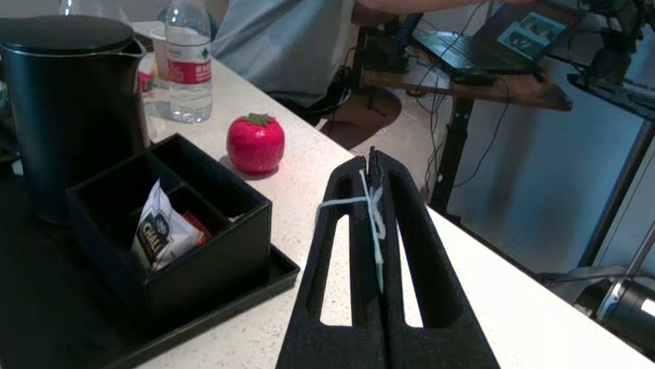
- I'd like to know the distance between the spot at pixel (x=166, y=107) and the spot at pixel (x=263, y=132).
A) 148 mm
B) 259 mm
- B
- Along the viewing direction, how far away is the spot at pixel (x=166, y=107)?
A) 1638 mm
B) 182 mm
C) 379 mm
D) 788 mm
- D
- How far back from the lens is the spot at pixel (x=621, y=135)?
A) 3022 mm
B) 1376 mm
- B
- If I drew a straight line from the spot at pixel (x=621, y=135) to the spot at pixel (x=644, y=281), how long would it be?
A) 513 mm
B) 907 mm
C) 1601 mm
- A
- In terms of distance from the camera, by what margin does the spot at pixel (x=223, y=43) exceed the spot at pixel (x=478, y=271)?
A) 83 mm
B) 726 mm
C) 171 mm
D) 353 mm
- B
- Do you think the spot at pixel (x=263, y=132) or the spot at pixel (x=644, y=281) is closer to the camera?
A) the spot at pixel (x=263, y=132)
B) the spot at pixel (x=644, y=281)
- A
